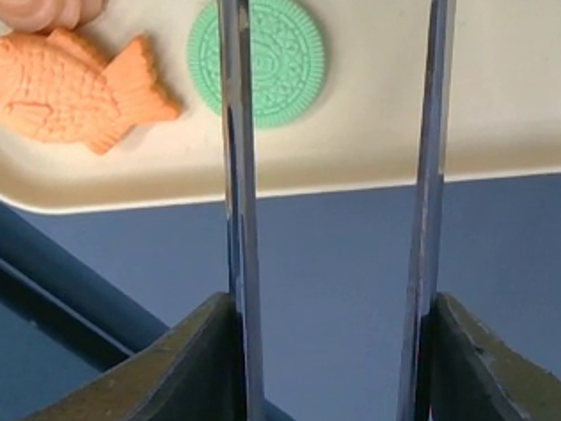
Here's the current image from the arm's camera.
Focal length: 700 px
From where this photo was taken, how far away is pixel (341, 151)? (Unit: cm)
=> 24
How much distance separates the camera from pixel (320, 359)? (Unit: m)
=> 0.27
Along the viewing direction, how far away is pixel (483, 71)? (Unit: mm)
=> 218
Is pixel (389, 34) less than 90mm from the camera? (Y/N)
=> N.
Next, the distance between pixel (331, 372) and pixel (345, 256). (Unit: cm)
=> 5
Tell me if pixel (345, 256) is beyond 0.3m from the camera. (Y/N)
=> N.
